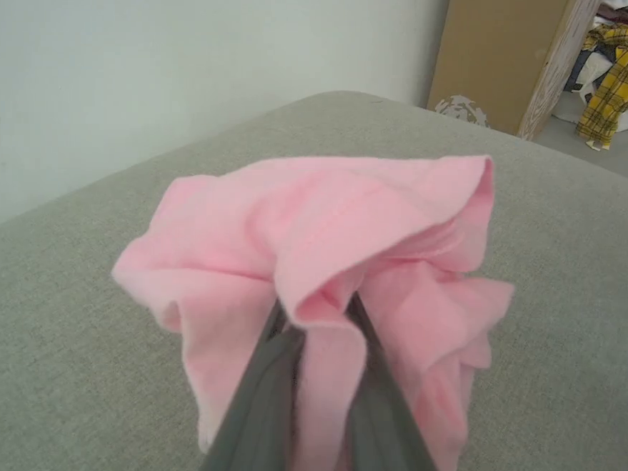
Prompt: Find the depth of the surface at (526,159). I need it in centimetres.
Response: 34.4

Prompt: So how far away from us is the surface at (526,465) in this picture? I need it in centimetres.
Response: 15.3

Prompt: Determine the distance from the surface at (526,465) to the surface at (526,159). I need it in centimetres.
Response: 28.9

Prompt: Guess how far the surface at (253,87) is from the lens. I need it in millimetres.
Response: 574

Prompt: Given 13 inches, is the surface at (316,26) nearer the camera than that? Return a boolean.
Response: False

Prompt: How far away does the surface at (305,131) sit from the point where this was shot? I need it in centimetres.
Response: 40.0

